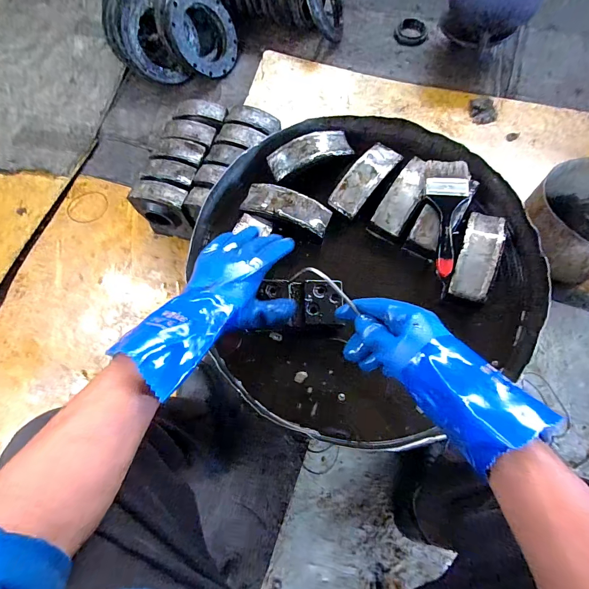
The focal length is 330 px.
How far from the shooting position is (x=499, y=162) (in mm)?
1081

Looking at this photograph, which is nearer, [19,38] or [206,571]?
[206,571]

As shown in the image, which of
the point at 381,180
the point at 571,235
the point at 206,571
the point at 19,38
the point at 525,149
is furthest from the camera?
the point at 19,38

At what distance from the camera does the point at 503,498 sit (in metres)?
0.287

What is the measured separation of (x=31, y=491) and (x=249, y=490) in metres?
0.601

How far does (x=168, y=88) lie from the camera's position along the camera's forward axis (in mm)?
1176

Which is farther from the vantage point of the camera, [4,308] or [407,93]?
[407,93]

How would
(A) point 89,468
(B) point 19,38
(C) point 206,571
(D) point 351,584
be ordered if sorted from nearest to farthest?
1. (A) point 89,468
2. (C) point 206,571
3. (D) point 351,584
4. (B) point 19,38

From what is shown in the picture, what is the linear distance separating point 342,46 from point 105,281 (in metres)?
1.211

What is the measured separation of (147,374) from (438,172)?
53.1 cm

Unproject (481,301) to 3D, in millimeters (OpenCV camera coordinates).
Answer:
(294, 11, 517)

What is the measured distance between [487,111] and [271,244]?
108.5 cm

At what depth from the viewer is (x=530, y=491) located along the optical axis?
26.2 cm

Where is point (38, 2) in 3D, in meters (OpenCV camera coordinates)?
(-1.043, -1.191, 1.342)

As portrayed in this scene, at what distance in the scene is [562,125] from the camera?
3.625ft

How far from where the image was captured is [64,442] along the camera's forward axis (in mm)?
290

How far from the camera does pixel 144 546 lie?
0.356 m

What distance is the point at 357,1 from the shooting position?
1287 millimetres

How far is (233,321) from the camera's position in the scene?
38.8 centimetres

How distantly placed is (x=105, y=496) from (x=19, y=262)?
1007 millimetres

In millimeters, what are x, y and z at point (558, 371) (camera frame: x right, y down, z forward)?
(686, 199, 854)

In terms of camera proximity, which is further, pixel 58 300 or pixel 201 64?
pixel 201 64

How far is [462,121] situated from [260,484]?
1.265 m
